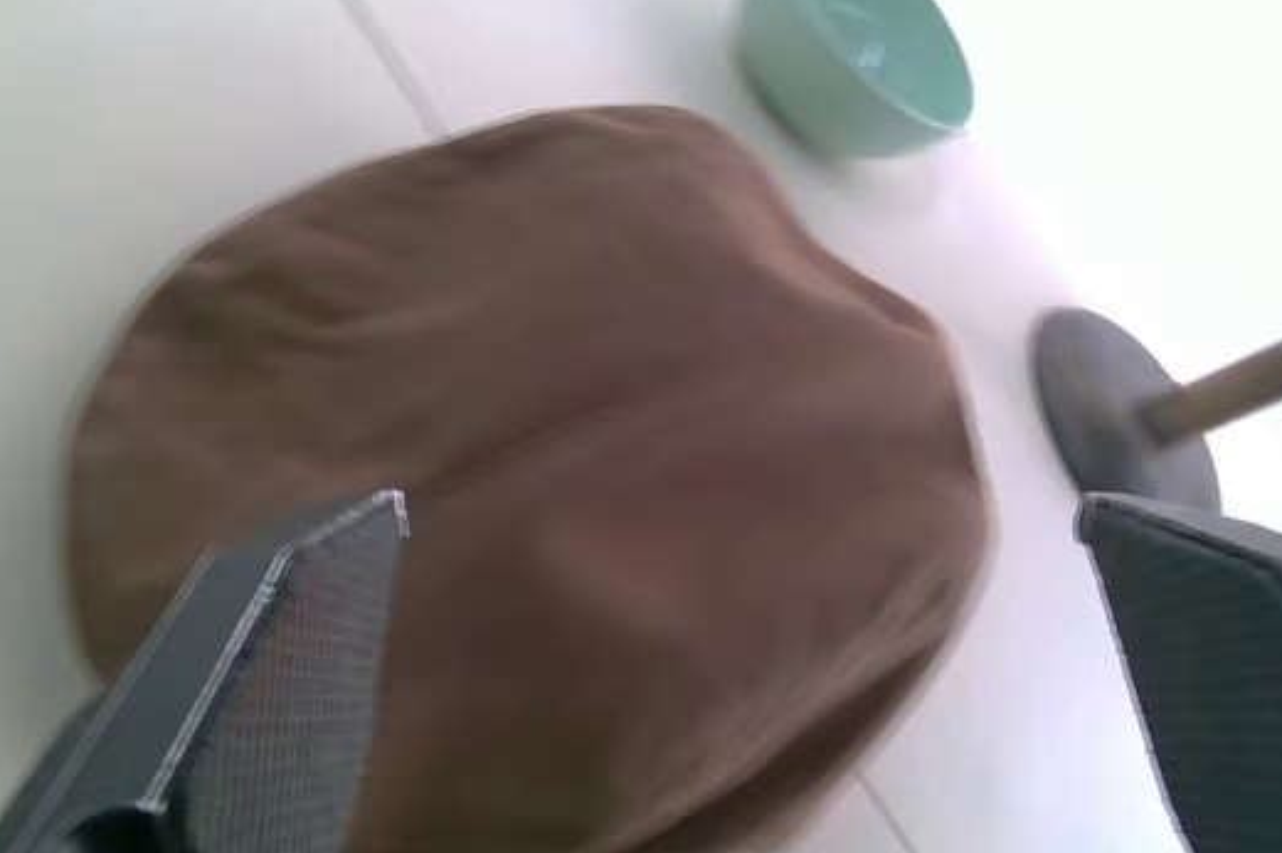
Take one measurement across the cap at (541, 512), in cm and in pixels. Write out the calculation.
Real size: about 21.0 cm
Opposite edges: (213, 239), (848, 768)
Apparent size = sqrt((848 - 213)^2 + (768 - 239)^2) = 826 px
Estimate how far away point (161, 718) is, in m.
0.062
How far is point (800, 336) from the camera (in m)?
0.257
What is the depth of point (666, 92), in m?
0.431
